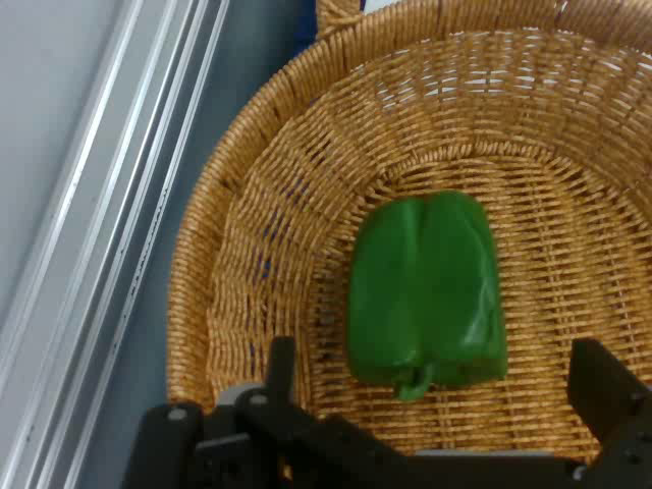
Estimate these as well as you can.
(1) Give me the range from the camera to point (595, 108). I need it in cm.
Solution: 29.5 centimetres.
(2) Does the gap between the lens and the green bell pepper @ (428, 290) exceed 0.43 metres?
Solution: No.
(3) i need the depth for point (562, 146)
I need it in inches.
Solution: 12.2 inches.
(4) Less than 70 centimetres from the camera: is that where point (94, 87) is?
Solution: Yes.
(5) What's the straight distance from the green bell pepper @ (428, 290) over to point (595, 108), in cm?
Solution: 13.0 centimetres.
